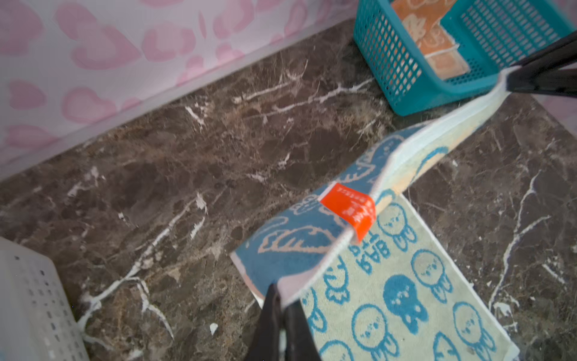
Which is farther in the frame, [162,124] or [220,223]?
[162,124]

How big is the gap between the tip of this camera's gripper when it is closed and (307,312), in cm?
19.1

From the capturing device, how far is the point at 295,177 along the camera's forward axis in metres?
0.305

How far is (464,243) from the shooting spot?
31.0 cm

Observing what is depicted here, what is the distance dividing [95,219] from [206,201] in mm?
134

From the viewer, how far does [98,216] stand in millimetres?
253

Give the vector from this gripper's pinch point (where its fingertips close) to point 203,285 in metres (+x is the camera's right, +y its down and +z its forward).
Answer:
(-0.093, 0.068, 0.152)

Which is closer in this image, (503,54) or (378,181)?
(378,181)

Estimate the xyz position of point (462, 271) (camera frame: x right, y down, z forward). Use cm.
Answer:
(26.8, 12.6, 29.6)

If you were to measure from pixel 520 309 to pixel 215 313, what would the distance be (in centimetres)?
42.7

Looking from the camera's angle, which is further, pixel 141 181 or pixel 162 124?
pixel 162 124

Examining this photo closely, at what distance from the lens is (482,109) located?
151 millimetres

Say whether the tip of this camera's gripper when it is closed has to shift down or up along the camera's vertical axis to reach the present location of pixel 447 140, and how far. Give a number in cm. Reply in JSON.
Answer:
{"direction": "up", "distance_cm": 7.7}

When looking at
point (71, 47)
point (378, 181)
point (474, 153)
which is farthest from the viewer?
point (474, 153)

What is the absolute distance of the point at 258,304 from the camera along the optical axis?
9.72 inches

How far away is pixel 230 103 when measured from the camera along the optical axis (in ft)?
1.079

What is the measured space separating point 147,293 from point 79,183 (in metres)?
0.162

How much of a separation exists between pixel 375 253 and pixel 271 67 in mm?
330

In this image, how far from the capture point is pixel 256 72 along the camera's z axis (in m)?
0.355

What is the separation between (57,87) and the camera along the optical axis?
245 mm

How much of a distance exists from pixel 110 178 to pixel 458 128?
37.7 centimetres

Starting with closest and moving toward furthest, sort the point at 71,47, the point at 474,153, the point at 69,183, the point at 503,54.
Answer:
1. the point at 71,47
2. the point at 69,183
3. the point at 474,153
4. the point at 503,54

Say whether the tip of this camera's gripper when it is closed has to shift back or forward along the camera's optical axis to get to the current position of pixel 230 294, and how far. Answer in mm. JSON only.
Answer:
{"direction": "forward", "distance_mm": 153}

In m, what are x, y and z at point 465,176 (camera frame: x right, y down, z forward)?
(0.320, -0.006, 0.348)

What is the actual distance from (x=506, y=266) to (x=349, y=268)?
0.252m

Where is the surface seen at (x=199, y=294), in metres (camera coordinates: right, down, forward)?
(-0.096, 0.129, 0.243)

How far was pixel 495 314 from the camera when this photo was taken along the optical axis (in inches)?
11.16
